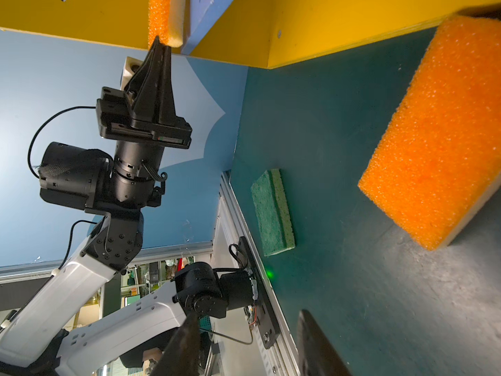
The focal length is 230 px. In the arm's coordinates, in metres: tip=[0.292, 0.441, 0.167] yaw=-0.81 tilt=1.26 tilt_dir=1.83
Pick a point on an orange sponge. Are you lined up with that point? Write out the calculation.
Orange sponge: pixel (489, 96)
Spot straight below the gripper: (464, 273)
Error right in the picture ≈ 0.024 m
Error up in the picture ≈ 0.095 m
Picture right, in the arm's axes = (cos(yaw), sin(yaw)) = (cos(-0.81), sin(-0.81)) = (0.689, -0.724)
Picture up, in the arm's axes = (-sin(yaw), cos(yaw)) = (0.724, 0.689)
Move = error right × picture right + error up × picture up = 0.024 × (0.689, -0.724) + 0.095 × (0.724, 0.689) = (0.085, 0.048) m
Goal = tip + move = (0.292, 0.441) + (0.085, 0.048) = (0.377, 0.489) m
Length of the move = √(0.085² + 0.048²) = 0.098 m
Lined up (within 0.02 m)? 0.098 ≥ 0.02, so no
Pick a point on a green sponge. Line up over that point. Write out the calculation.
Green sponge: pixel (267, 191)
Spot straight below the gripper: (464, 273)
Error right in the picture ≈ -0.233 m
Error up in the picture ≈ 0.049 m
Picture right, in the arm's axes = (cos(yaw), sin(yaw)) = (cos(-0.81), sin(-0.81)) = (0.689, -0.724)
Picture up, in the arm's axes = (-sin(yaw), cos(yaw)) = (0.724, 0.689)
Move = error right × picture right + error up × picture up = -0.233 × (0.689, -0.724) + 0.049 × (0.724, 0.689) = (-0.125, 0.202) m
Goal = tip + move = (0.292, 0.441) + (-0.125, 0.202) = (0.167, 0.643) m
Length of the move = √((-0.125)² + 0.202²) = 0.238 m
Lined up before moving (within 0.02 m)? 0.238 ≥ 0.02, so no
